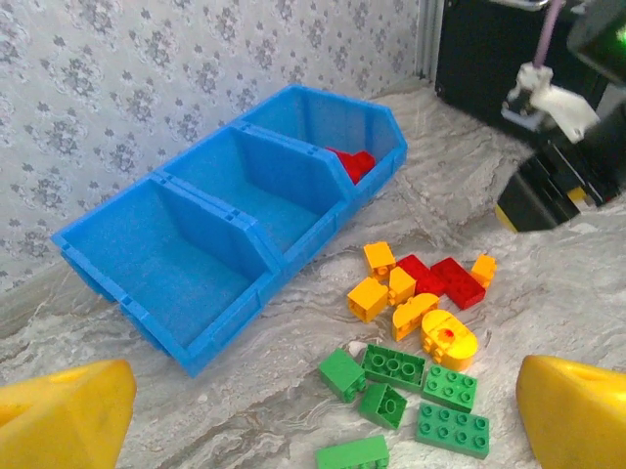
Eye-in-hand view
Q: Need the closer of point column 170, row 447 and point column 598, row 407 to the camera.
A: Point column 598, row 407.
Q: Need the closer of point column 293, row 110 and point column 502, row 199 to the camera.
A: Point column 502, row 199.
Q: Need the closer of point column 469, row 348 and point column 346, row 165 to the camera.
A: Point column 469, row 348.
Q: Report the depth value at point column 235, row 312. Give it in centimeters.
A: 42.6 centimetres.
